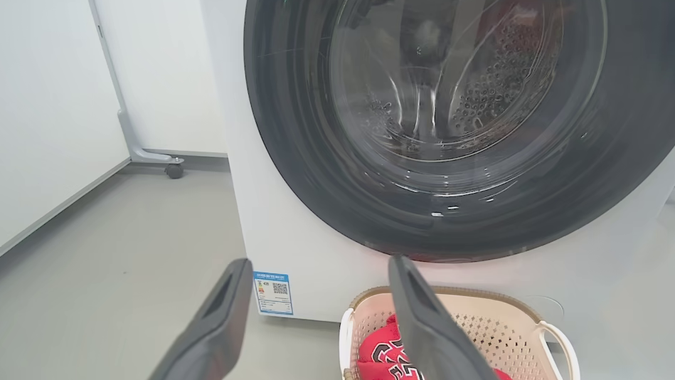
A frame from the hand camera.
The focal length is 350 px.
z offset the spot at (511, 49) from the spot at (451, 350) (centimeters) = 32.8
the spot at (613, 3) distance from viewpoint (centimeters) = 33.4
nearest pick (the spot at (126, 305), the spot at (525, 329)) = spot at (525, 329)
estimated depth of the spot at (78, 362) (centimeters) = 55.1
